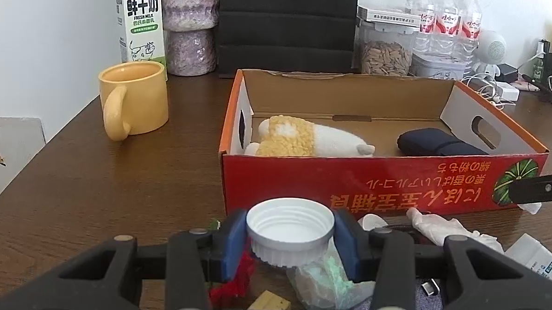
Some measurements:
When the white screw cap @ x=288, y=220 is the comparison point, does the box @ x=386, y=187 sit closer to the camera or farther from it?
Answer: farther
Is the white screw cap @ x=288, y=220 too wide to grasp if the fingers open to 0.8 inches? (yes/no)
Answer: Yes.
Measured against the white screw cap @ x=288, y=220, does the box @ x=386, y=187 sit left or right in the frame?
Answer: right
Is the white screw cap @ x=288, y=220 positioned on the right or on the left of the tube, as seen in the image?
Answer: left
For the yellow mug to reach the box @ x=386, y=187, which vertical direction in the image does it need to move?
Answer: down
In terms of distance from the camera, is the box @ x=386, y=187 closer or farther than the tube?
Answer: farther
